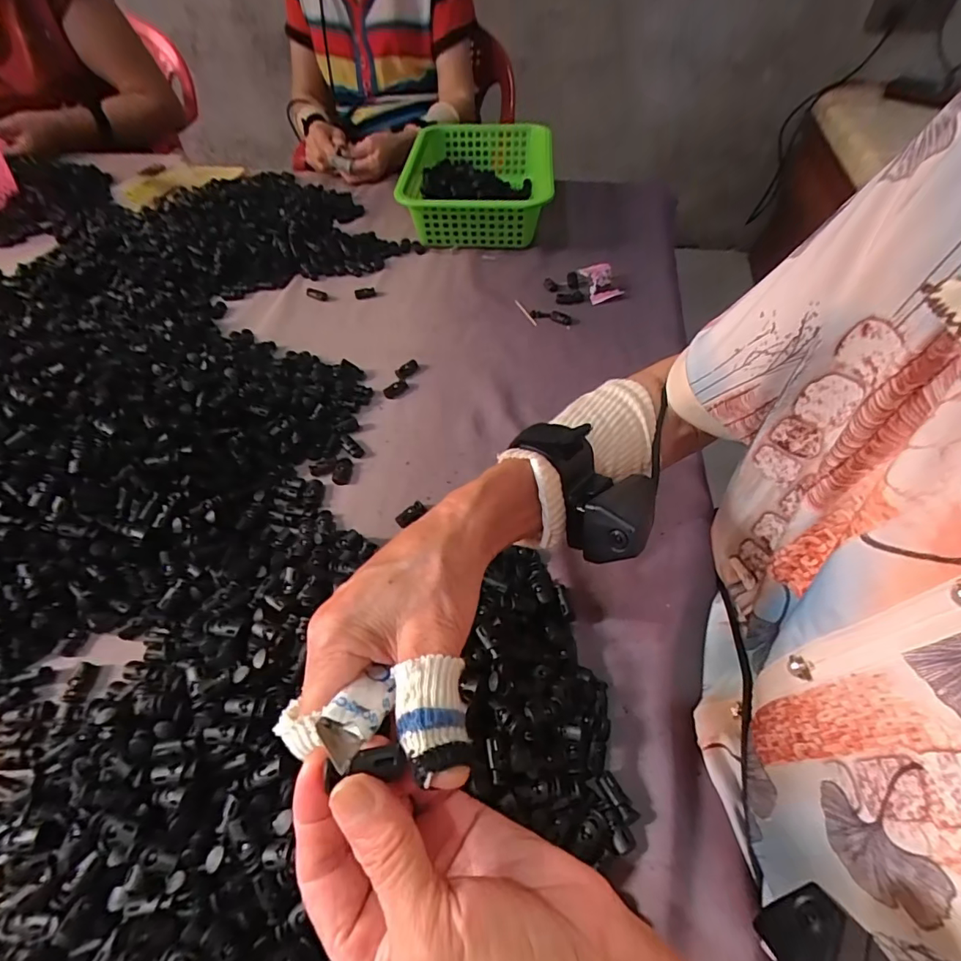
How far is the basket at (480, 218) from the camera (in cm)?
76.6
